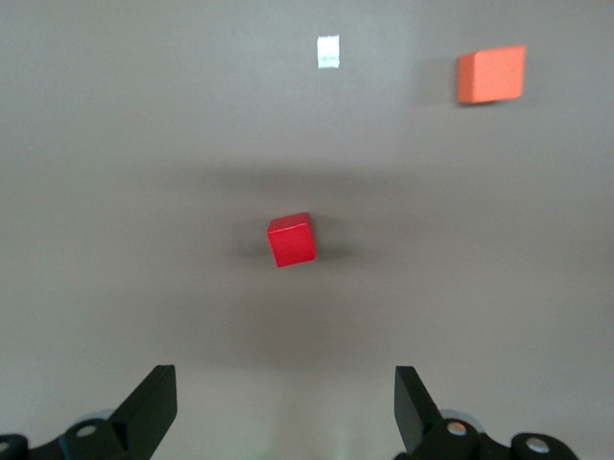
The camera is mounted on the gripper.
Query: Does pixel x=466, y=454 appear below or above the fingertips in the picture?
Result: below
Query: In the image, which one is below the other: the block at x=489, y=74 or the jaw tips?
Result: the jaw tips
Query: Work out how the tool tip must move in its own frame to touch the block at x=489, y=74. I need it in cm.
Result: right by 19.4 cm, then up by 20.7 cm, then forward by 23.4 cm
